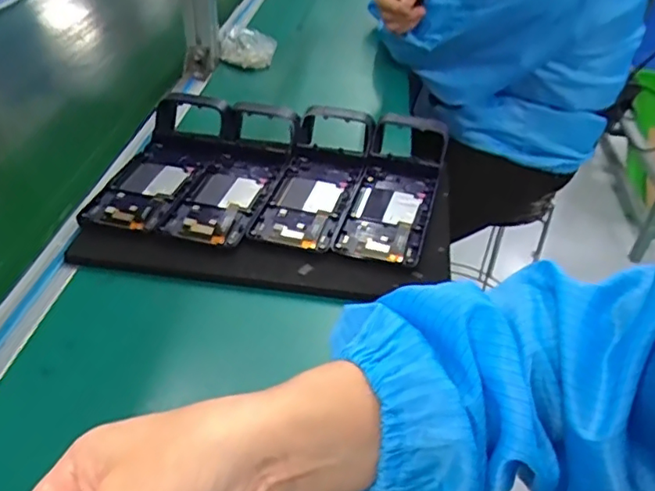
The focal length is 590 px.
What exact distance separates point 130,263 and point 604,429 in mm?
401

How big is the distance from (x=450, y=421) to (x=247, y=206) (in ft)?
1.236

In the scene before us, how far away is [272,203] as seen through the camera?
592 millimetres

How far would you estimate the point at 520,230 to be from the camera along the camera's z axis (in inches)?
49.58

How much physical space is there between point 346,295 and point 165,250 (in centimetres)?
17.1

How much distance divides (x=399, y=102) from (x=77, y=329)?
1.905 feet

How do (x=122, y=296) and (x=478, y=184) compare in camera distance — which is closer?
(x=122, y=296)

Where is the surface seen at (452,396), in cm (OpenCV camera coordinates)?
(5.4, 6.5, 25.4)

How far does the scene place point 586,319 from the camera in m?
0.293

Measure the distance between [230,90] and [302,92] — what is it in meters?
0.118

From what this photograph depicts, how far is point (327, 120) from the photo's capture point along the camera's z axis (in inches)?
26.24

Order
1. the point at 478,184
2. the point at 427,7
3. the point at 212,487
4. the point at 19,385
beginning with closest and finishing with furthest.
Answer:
the point at 212,487, the point at 19,385, the point at 427,7, the point at 478,184

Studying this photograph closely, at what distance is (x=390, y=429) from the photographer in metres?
0.255

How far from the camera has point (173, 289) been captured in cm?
51.0

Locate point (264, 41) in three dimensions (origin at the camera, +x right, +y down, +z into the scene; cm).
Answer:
(-10.1, -32.6, 94.1)

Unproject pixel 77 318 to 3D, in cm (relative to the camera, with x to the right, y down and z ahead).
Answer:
(-20.0, 5.8, 47.1)

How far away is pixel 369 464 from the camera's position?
261 millimetres

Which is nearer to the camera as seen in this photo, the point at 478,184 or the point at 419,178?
the point at 419,178

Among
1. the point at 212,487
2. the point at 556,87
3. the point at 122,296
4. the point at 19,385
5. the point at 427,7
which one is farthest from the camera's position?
the point at 556,87

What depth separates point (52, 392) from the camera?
0.424m

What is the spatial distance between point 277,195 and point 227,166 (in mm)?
85

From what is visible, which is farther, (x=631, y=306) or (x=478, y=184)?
(x=478, y=184)

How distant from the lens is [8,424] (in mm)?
397
